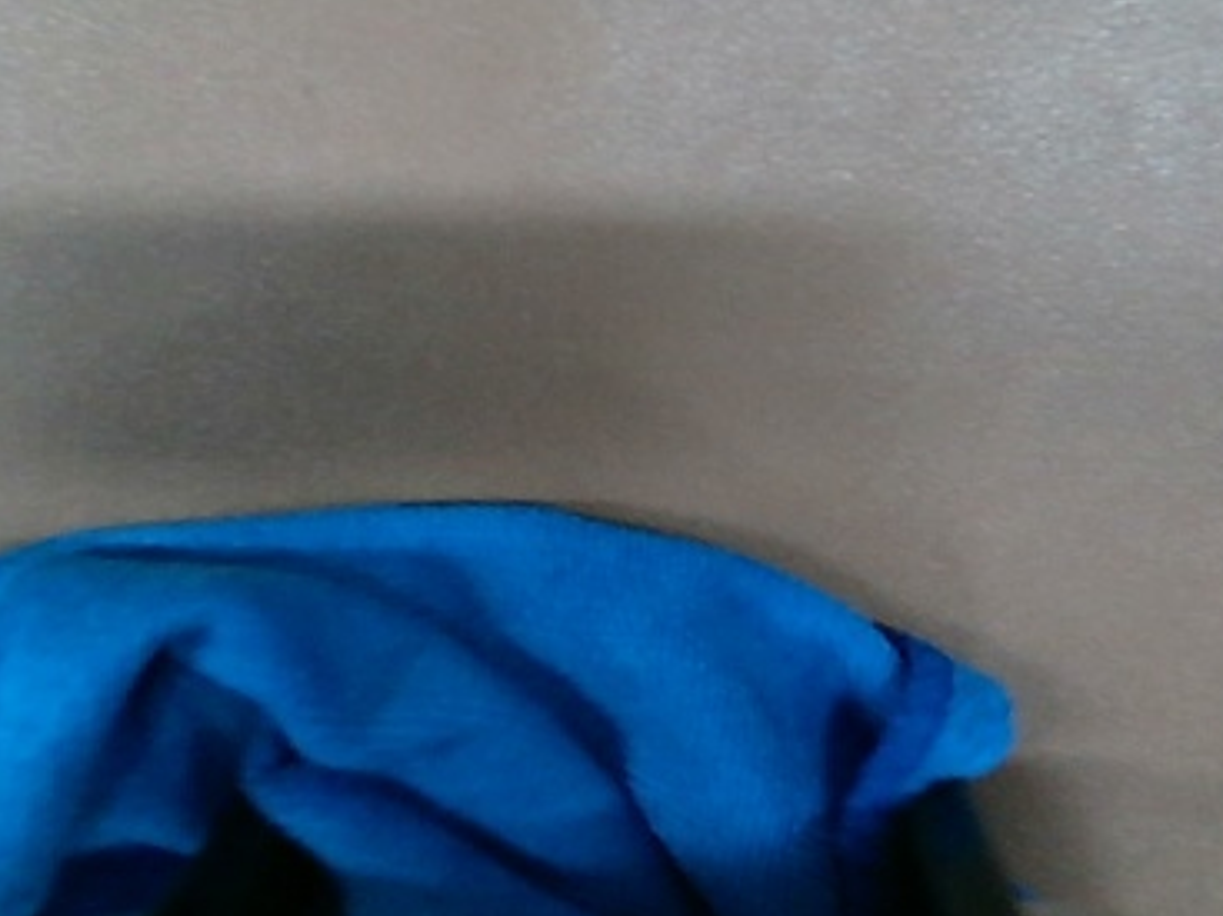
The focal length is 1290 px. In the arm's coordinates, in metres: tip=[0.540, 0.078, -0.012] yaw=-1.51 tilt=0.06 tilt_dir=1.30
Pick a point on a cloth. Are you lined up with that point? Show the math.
Cloth: at (524, 694)
Spot straight below the gripper: (609, 817)
Gap right in the image ~ -0.006 m
Gap up in the image ~ 0.025 m
Image right, in the arm's axes = (cos(yaw), sin(yaw)) = (cos(-1.51), sin(-1.51)) = (0.061, -0.998)
Image up, in the arm's axes = (-sin(yaw), cos(yaw)) = (0.998, 0.061)
Move = gap right * image right + gap up * image up = -0.006 * (0.061, -0.998) + 0.025 * (0.998, 0.061) = (0.025, 0.008) m
Target = tip + move = (0.540, 0.078) + (0.025, 0.008) = (0.565, 0.086) m
Distance to move = sqrt(0.025**2 + 0.008**2) = 0.026 m
Lined up (within 0.02 m)? 0.026 >= 0.02, so no
